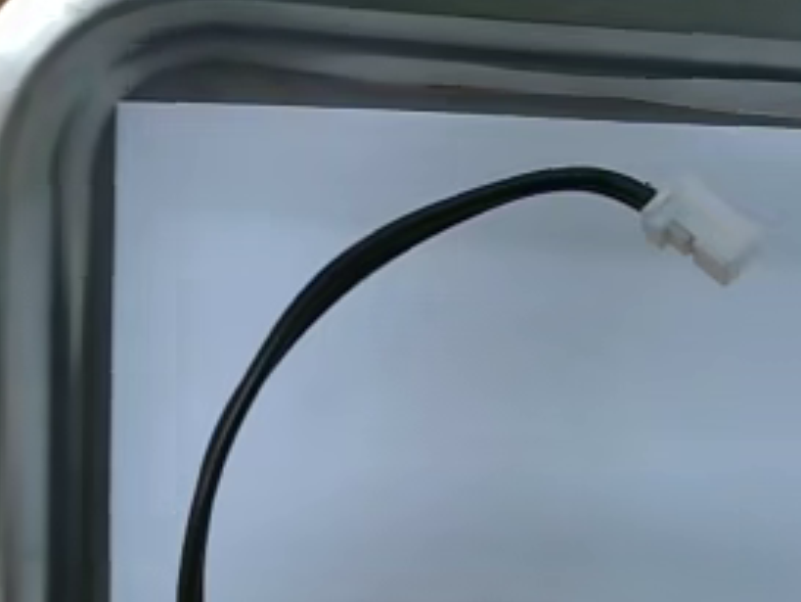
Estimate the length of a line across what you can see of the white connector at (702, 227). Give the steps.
Actual span ≈ 1.1 cm
Endpoints: (684, 252), (723, 200)
Span in the image = sqrt((723 - 684)^2 + (252 - 200)^2) = 65 px
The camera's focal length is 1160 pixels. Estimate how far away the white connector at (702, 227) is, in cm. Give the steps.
Distance from the camera = focal length * actual span / span in the image = 1160 * 1.1 / 65 = 19.6 cm
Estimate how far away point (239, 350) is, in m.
0.19
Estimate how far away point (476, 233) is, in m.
0.19
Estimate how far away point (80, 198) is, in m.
0.18
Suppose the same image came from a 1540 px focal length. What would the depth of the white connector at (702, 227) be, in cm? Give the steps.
Distance from the camera = focal length * actual span / span in the image = 1540 * 1.1 / 65 = 26.1 cm
